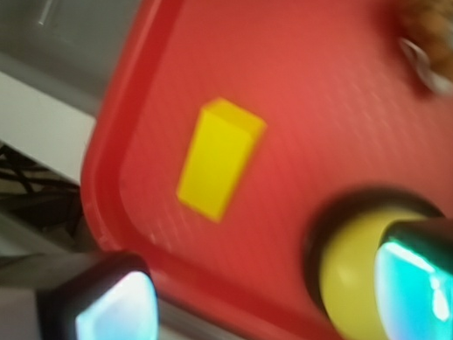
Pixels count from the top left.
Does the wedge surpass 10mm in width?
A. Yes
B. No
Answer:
A
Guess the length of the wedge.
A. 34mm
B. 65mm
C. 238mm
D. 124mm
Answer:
B
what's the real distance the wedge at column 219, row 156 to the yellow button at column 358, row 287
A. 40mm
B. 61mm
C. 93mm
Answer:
C
